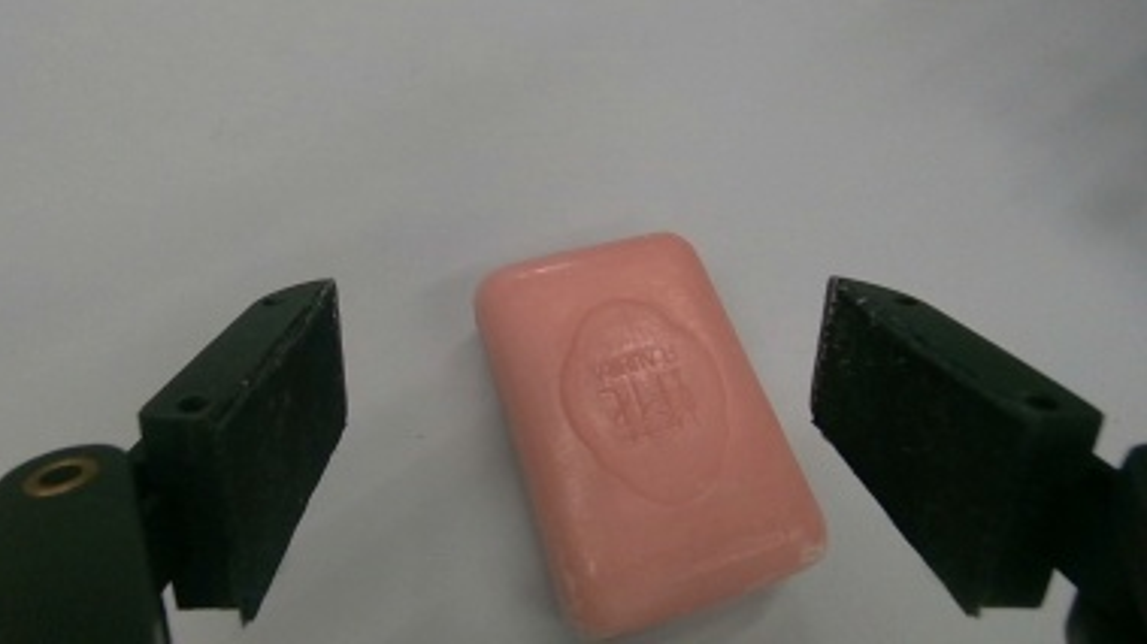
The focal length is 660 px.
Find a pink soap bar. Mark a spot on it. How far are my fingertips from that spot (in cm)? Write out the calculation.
Where the fingertips would meet: pixel (567, 325), depth ≈ 11.4 cm
Pink soap bar: pixel (670, 491), depth ≈ 12.3 cm
Forward = object depth − fingertip depth = 12.3 − 11.4 = 0.9 cm
Right of the fingertips ≈ 2.0 cm
Down from the fingertips ≈ 3.2 cm
Distance = √(forward² + right² + down²) = √(0.9² + 2.0² + 3.2²) = 3.9 cm
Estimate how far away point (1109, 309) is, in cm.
17.6
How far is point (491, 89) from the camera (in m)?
0.205
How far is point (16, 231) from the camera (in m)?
0.176
